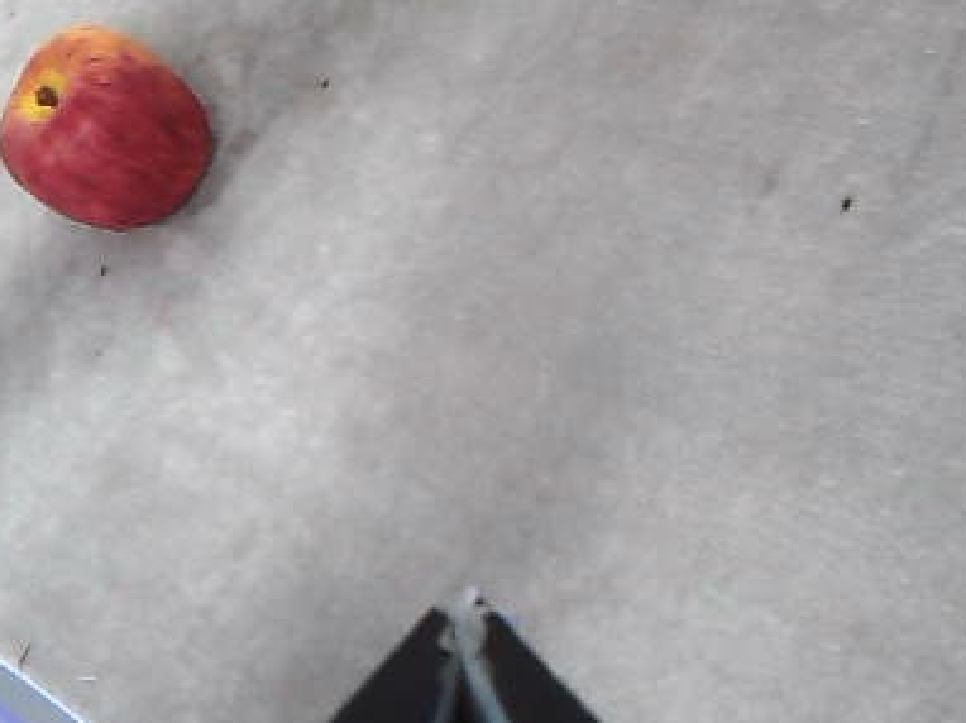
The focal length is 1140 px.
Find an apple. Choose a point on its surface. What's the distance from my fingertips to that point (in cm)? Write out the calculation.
Where the fingertips would meet: at (474, 633), depth ≈ 13.4 cm
Apple: at (104, 137), depth ≈ 41.8 cm
Ahead = object depth - fingertip depth = 41.8 - 13.4 = 28.4 cm
Right of the fingertips ≈ -13.5 cm
Down from the fingertips ≈ -12.7 cm
Distance = √(ahead² + right² + down²) = √(28.4² + (-13.5)² + (-12.7)²) = 33.9 cm
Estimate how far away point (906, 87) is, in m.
0.340
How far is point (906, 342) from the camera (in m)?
0.317
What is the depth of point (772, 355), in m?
0.333
